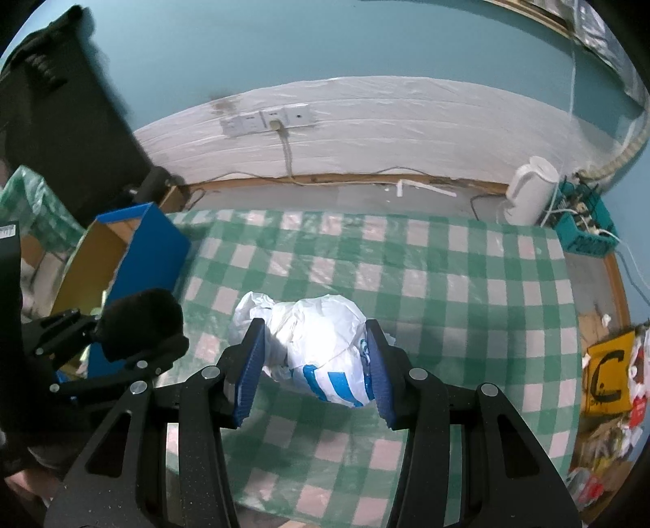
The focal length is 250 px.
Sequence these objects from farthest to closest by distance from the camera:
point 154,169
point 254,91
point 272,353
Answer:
1. point 154,169
2. point 254,91
3. point 272,353

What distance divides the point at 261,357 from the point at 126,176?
1206mm

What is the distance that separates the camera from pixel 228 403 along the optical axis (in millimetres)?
65

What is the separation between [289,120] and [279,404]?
31.75 inches

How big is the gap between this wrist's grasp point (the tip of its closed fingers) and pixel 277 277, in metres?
0.214

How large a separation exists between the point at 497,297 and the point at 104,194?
128.6cm

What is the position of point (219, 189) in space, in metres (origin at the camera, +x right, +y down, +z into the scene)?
(-0.438, -0.343, 1.066)

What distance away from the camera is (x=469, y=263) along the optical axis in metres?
0.292

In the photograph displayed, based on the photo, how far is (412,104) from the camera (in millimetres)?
602

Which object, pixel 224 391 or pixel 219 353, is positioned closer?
pixel 224 391

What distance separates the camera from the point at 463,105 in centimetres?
54.5

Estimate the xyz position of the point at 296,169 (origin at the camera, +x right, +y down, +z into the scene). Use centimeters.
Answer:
(-7.0, -36.9, 93.3)

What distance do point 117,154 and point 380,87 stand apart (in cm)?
107.7

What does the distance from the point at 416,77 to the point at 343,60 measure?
0.687 ft

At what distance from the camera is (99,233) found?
0.377m

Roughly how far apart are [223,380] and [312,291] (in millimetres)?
251

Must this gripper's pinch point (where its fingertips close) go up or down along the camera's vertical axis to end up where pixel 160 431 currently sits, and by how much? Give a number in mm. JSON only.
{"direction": "down", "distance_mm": 17}

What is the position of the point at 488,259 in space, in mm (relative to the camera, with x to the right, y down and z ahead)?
(240, -6, 286)

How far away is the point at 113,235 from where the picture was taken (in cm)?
41.3

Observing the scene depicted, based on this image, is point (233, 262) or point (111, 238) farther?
point (111, 238)

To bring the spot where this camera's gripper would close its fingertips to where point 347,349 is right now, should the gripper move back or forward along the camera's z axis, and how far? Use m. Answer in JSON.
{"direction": "back", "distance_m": 0.029}

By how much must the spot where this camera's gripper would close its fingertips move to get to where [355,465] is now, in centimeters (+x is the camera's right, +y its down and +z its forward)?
(4.2, 17.6, 7.0)

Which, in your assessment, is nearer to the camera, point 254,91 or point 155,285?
point 155,285

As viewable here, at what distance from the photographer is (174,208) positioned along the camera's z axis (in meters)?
1.023

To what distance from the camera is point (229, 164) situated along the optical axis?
3.132 feet

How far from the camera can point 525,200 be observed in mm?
582

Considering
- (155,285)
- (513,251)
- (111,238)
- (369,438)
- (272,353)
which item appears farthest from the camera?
(111,238)
